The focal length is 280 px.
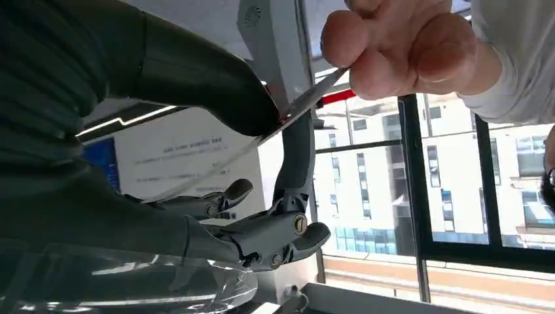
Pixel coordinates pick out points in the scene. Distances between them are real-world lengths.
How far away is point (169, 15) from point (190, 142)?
1928 millimetres

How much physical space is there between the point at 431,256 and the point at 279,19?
3142 millimetres

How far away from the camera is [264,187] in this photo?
3210mm

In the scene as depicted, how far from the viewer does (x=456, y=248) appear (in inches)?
120.53

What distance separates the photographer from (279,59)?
3.897 ft

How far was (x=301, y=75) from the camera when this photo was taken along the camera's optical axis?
132.6cm

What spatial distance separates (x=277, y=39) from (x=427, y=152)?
8.738 feet

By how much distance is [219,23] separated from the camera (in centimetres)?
238.7

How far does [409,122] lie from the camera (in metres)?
3.235

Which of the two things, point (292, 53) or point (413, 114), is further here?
point (413, 114)

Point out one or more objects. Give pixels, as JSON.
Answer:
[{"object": "thin white card", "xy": [302, 104]}]

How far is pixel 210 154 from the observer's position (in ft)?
11.830

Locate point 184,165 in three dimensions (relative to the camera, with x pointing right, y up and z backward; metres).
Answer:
(-1.285, -0.084, -3.912)

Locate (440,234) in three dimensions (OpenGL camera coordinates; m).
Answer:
(1.831, -0.849, -3.160)

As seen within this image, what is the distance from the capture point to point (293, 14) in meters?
1.362

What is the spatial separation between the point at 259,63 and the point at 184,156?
9.622ft
